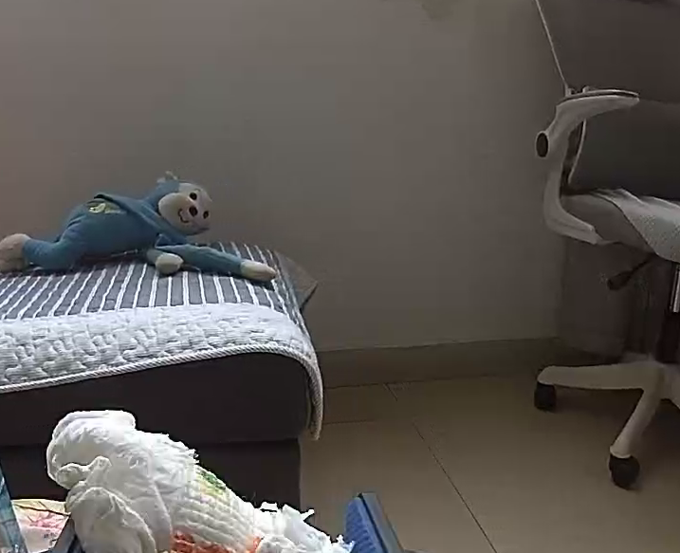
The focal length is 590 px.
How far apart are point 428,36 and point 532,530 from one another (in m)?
1.00

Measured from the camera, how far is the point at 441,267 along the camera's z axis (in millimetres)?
1345

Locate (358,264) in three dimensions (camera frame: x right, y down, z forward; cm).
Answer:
(4.2, -2.8, 129.9)

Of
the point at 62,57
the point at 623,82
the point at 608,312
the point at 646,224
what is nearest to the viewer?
the point at 646,224

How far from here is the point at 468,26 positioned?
122.3 cm

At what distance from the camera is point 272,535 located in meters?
0.10

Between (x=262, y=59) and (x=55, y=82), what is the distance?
1.390ft

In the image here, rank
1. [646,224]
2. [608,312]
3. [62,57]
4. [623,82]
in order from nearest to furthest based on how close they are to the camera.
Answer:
[646,224] < [62,57] < [623,82] < [608,312]

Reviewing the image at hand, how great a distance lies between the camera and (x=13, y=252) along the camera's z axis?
0.84 m

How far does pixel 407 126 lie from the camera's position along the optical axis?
124.8 centimetres

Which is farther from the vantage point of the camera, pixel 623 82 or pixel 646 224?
pixel 623 82

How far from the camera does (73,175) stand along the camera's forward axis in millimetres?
1107

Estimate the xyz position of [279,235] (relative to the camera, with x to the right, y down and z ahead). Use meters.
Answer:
(-0.127, -0.087, 1.243)

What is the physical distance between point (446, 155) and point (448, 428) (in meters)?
0.59

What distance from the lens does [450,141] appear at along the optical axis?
1276 mm

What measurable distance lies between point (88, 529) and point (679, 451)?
4.256ft

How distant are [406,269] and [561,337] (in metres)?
0.47

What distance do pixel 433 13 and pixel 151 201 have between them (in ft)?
2.47

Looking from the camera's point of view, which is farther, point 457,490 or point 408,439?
point 408,439

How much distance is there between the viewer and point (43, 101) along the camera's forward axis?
105.4 centimetres

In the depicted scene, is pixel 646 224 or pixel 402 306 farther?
pixel 402 306

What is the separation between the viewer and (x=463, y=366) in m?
1.40

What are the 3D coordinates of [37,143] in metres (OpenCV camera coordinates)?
(-0.604, -0.293, 1.072)
